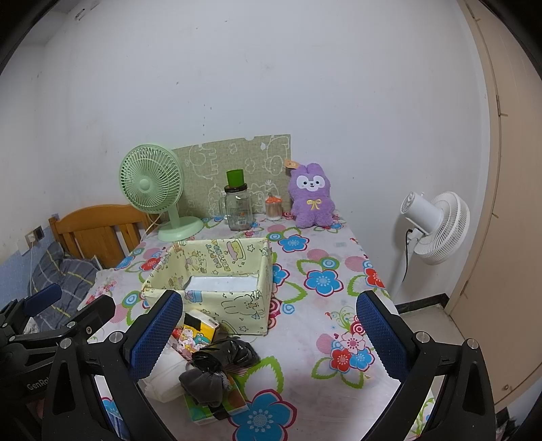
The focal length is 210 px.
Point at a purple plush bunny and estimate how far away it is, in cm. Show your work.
Location: (313, 207)
Edge pixels: (292, 198), (329, 193)
Apparent span = sqrt((329 - 292)^2 + (198 - 193)^2) = 37 px
Real span: about 11.9 cm
Depth = focal length * real span / apparent span = 210 * 11.9 / 37 = 67.5 cm
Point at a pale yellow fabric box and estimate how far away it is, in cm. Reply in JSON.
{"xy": [241, 313], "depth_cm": 27.8}
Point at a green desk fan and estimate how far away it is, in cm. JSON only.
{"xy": [149, 173], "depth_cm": 49.2}
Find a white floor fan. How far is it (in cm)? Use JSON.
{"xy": [441, 221], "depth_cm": 54.6}
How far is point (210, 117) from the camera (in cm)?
63.1
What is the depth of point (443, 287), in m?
0.965
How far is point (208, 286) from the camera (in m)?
0.414
